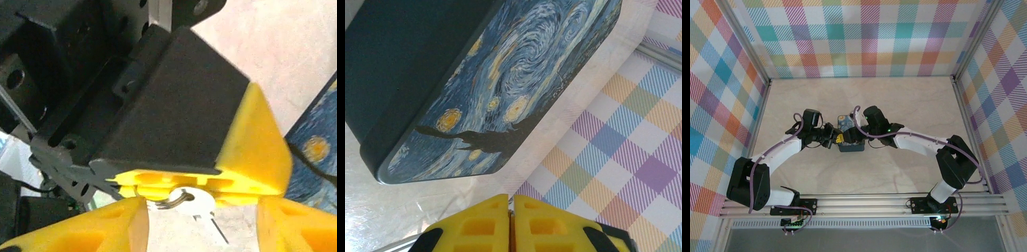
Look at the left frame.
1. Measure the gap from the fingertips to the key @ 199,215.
Around 0.04 m
